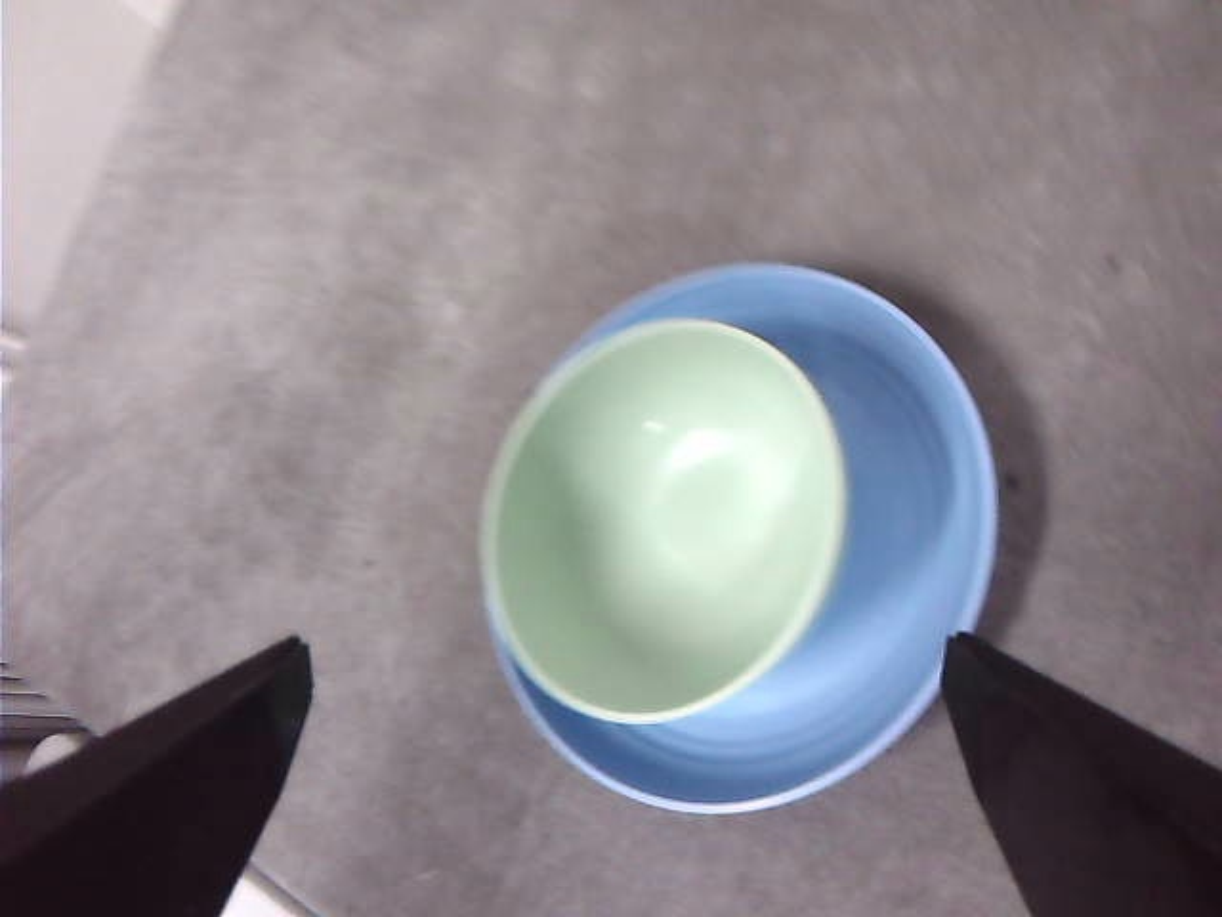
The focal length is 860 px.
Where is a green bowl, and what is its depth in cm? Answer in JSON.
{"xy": [663, 533], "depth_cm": 34.8}
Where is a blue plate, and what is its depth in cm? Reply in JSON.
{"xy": [846, 692], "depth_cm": 29.5}
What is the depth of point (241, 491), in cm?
50.3
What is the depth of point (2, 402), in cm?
70.6
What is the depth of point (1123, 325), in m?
0.282
